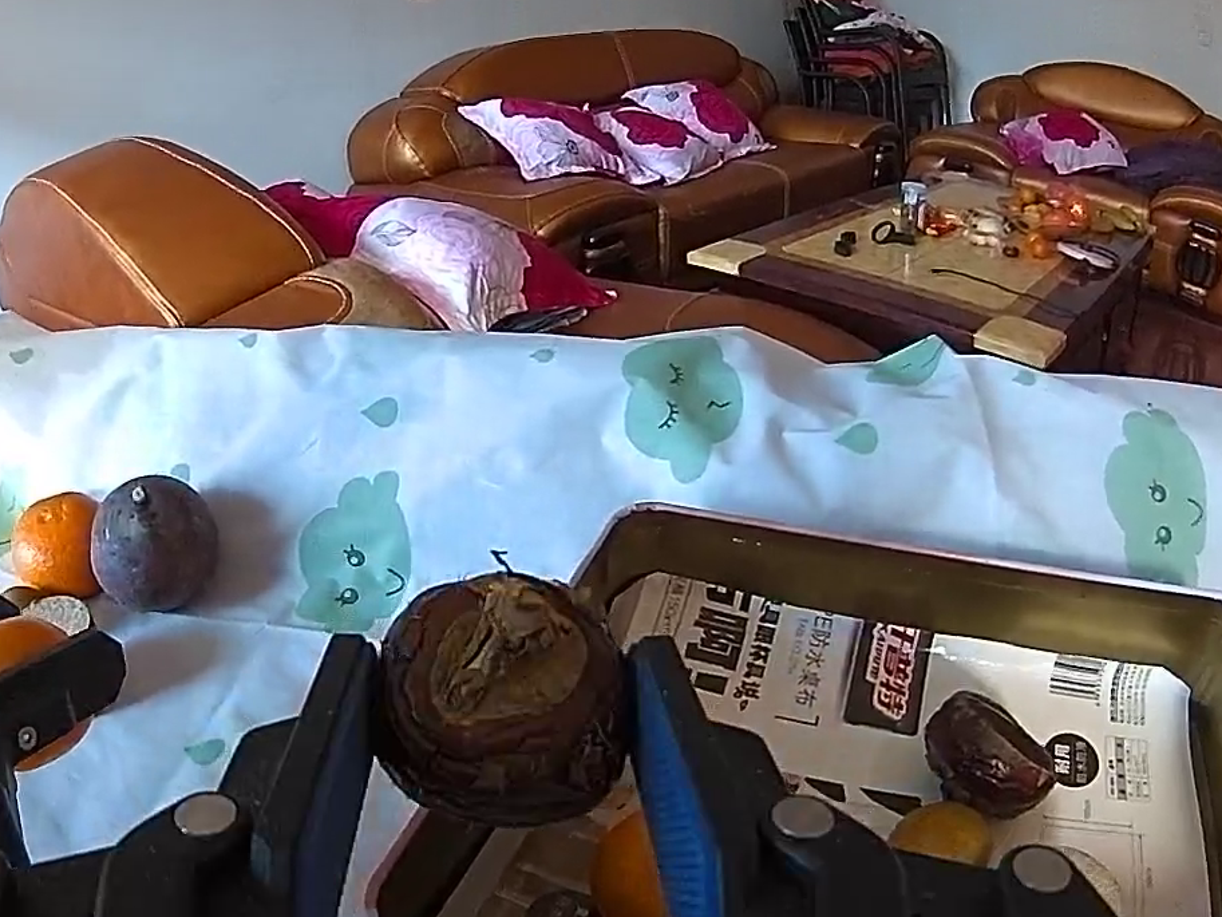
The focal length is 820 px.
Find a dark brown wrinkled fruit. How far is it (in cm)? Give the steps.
Location: (503, 699)
Edges: (378, 700), (625, 700)
Size in the image = 625 - 378 = 247 px
Real size ~ 3.3 cm
Distance = focal length * real size / size in the image = 820 * 3.3 / 247 = 11.0 cm
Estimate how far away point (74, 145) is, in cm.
203.7
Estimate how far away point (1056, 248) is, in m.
1.52
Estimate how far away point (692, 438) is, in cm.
26.6
